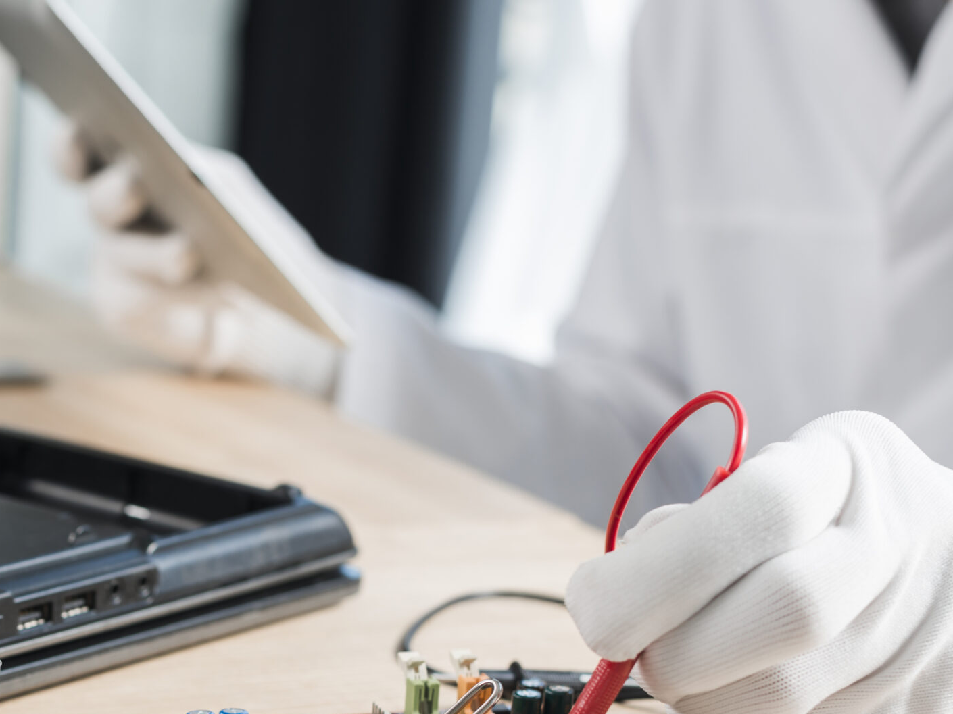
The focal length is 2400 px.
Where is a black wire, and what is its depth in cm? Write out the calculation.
Location: (461, 600)
Edge pixels: (391, 652), (564, 598)
Apparent size = √((564 - 391)² + (652 - 598)²) = 181 px
Real size ≈ 4.1 cm
Distance from the camera = focal length · real size / apparent size = 2400 · 4.1 / 181 = 54.4 cm
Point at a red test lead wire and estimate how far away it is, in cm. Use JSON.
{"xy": [620, 671], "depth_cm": 42.9}
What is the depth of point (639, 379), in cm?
82.7
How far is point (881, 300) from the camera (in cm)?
71.8
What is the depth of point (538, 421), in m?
0.86
